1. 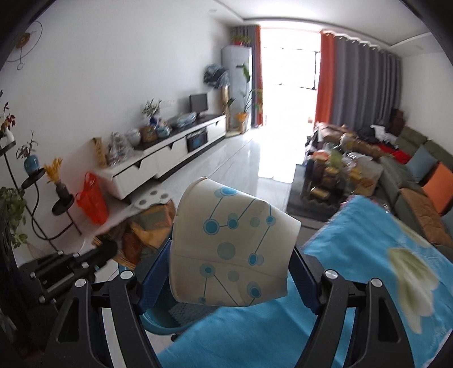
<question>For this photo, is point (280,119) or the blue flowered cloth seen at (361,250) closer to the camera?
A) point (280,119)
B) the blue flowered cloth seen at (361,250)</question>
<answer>B</answer>
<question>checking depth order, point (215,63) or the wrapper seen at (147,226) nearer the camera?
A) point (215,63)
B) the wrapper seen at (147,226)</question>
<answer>B</answer>
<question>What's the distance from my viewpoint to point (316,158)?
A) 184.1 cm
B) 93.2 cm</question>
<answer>B</answer>
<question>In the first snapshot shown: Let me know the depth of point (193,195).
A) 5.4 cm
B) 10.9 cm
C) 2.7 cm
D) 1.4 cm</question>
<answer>B</answer>
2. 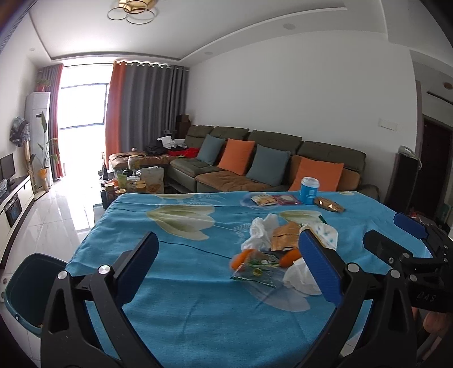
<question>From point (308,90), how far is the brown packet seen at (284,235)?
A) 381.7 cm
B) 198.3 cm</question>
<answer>B</answer>
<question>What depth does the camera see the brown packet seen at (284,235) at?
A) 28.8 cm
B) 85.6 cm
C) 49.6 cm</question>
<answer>A</answer>
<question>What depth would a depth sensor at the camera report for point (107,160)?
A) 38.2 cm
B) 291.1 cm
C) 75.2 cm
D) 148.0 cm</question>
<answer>B</answer>
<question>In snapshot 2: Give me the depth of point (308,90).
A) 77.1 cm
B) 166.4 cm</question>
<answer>B</answer>
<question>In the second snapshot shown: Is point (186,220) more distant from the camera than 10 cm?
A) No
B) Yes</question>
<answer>B</answer>
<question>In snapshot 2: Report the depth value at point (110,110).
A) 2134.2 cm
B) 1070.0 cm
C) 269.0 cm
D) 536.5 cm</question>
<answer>C</answer>
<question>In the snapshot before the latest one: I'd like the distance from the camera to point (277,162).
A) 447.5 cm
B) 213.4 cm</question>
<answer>B</answer>
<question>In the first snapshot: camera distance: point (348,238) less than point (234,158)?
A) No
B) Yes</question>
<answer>B</answer>
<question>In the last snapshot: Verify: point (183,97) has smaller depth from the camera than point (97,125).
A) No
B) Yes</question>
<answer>A</answer>
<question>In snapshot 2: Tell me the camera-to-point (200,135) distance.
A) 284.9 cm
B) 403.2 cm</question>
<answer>A</answer>
